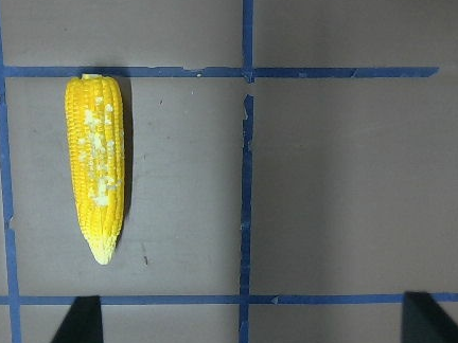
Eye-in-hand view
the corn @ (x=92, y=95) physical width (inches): 1.9
